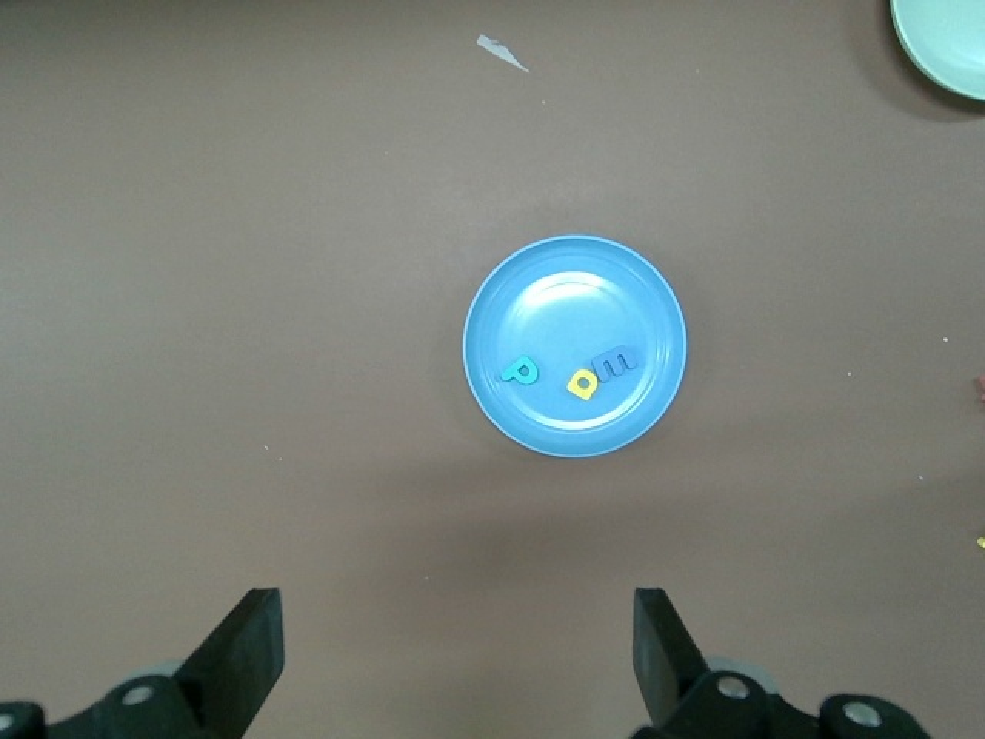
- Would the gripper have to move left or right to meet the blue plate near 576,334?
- That's right.
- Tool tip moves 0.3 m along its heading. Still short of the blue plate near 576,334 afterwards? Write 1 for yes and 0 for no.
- 1
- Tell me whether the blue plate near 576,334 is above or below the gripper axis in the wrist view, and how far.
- Move 0.066 m up.
